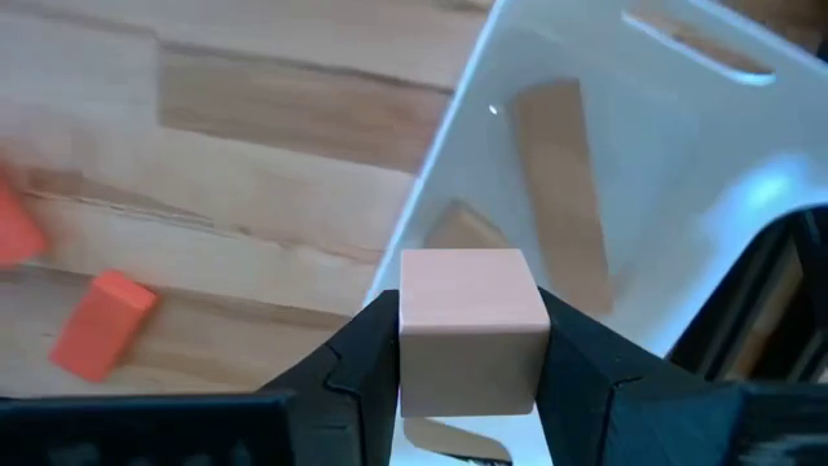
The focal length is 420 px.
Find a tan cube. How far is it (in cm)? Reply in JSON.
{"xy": [472, 311], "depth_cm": 8.5}
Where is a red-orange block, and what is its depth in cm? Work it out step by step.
Pixel: (117, 304)
Edges: (75, 310), (128, 343)
Size in pixels = √((128 - 75)² + (343 - 310)²) = 62 px
True size ≈ 3.2 cm
Distance = focal length · true size / size in pixels = 420 · 3.2 / 62 = 21.7 cm
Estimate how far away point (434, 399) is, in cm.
9.1
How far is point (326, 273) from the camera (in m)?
0.232
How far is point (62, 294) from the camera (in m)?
0.232
